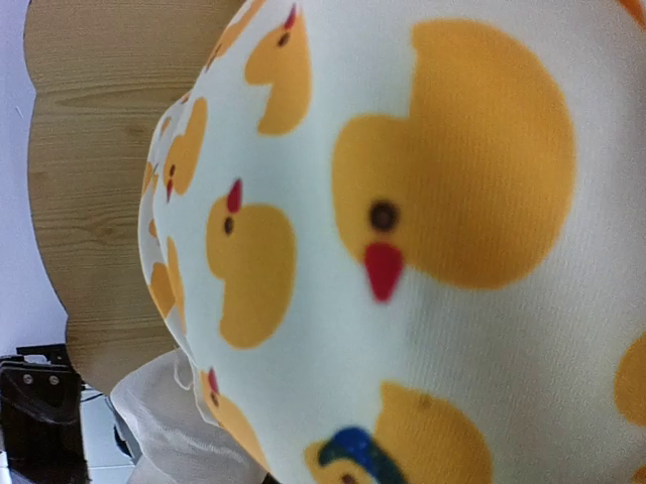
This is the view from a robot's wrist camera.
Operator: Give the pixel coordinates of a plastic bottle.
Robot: No plastic bottle in view
